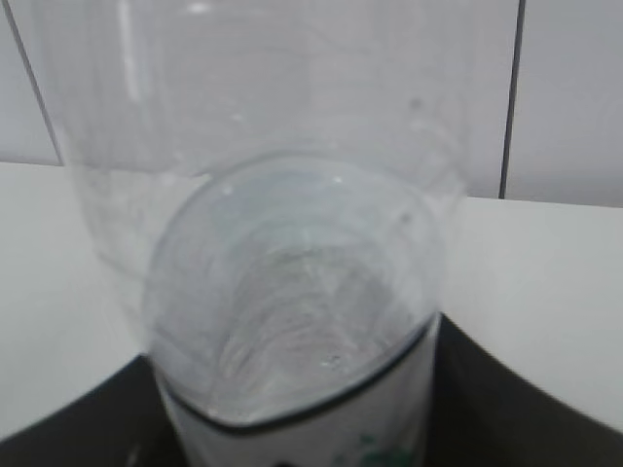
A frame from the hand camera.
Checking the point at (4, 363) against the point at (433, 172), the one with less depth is the point at (4, 363).
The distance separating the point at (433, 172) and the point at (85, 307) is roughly 238 millimetres.
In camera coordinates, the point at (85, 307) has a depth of 276 millimetres.
